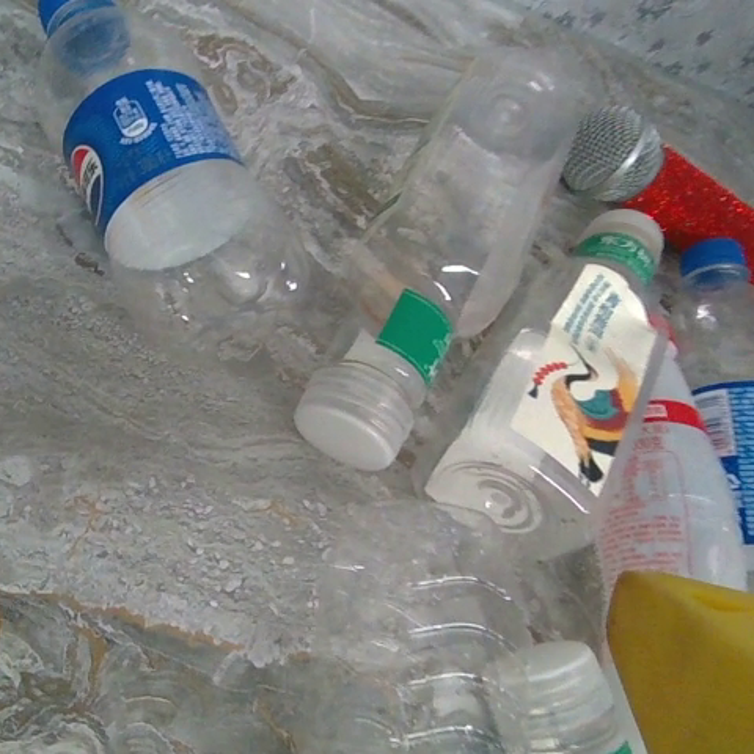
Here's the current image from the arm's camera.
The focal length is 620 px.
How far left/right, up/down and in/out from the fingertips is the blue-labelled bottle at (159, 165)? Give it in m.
That's 0.044 m to the left, 0.049 m up and 0.133 m forward.
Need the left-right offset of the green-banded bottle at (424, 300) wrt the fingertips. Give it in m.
Maybe 0.046 m to the right.
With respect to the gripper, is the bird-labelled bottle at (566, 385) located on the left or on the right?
My answer: right.
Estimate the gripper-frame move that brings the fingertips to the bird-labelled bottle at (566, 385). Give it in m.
In the gripper's own frame, the offset from the fingertips to the bird-labelled bottle at (566, 385) is 0.097 m to the right, 0.026 m down and 0.131 m forward.
